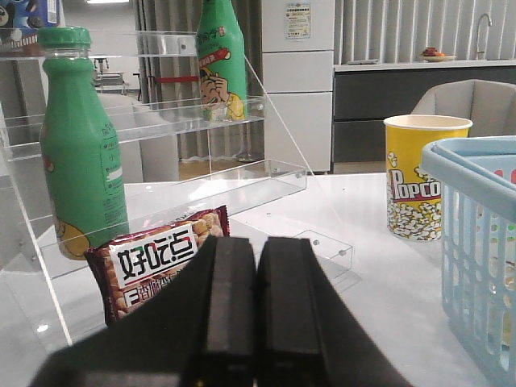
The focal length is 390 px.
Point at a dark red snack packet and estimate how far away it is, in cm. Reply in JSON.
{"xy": [133, 265], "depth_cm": 34.5}
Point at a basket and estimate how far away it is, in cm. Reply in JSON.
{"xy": [476, 168], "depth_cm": 31.1}
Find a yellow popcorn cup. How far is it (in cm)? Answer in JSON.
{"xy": [413, 191], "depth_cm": 58.1}
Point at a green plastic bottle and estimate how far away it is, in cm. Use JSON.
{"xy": [79, 140], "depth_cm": 34.3}
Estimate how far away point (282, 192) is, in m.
0.530
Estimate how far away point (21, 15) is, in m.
0.426
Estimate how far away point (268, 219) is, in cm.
70.7
